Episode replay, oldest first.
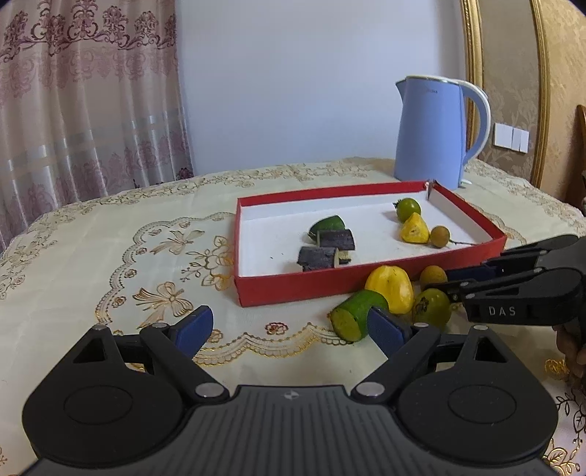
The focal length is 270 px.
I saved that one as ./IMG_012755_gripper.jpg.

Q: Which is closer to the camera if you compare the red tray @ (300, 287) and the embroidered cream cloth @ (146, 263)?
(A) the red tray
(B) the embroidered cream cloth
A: A
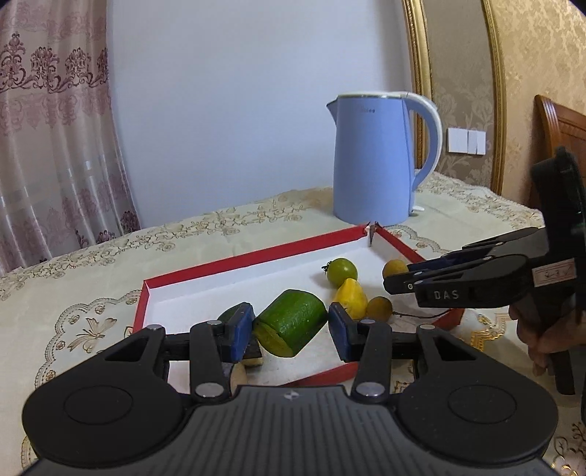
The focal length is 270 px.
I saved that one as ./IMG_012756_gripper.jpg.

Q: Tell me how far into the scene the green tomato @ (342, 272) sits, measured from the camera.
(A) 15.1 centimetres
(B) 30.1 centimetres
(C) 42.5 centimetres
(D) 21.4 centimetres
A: B
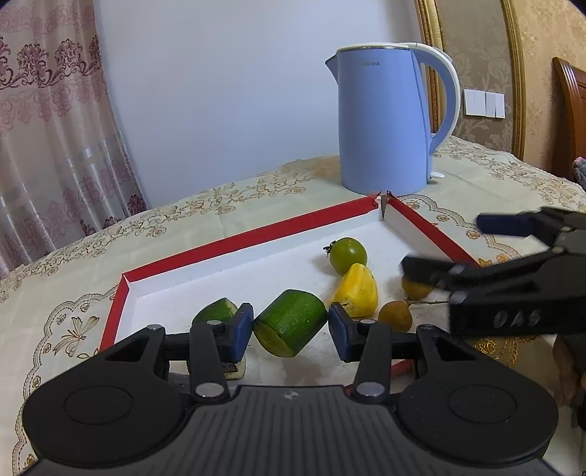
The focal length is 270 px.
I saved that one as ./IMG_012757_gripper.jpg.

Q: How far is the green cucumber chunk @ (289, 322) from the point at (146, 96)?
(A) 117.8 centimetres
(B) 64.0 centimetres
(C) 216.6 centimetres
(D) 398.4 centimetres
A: A
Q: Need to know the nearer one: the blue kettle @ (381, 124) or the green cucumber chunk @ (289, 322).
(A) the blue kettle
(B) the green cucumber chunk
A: B
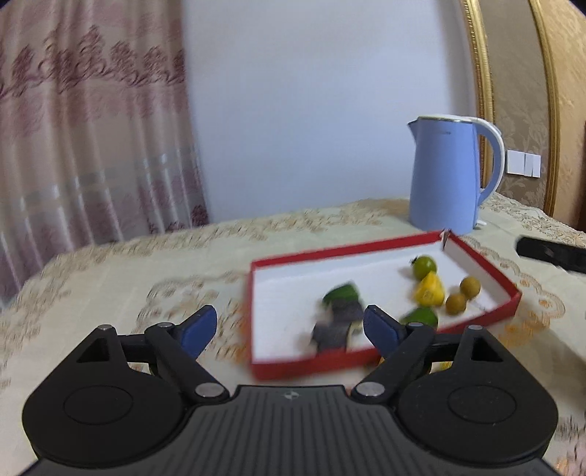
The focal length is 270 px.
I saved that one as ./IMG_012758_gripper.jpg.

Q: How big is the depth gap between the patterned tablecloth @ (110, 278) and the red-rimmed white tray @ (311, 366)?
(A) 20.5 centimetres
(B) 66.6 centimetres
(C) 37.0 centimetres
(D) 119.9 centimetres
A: A
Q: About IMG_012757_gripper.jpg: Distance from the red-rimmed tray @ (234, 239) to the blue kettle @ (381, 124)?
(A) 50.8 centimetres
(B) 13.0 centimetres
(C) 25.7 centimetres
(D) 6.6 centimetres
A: C
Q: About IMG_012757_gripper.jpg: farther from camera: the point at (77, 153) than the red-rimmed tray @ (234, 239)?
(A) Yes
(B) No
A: A
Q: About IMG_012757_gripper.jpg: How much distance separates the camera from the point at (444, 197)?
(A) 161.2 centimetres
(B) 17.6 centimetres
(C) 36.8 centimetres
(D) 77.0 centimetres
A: C
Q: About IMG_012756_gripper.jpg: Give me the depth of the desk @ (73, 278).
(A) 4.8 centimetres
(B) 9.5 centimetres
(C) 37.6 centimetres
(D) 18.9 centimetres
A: C
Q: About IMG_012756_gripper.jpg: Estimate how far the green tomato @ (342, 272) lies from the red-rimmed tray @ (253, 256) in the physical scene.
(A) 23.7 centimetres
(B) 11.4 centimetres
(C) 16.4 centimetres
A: B
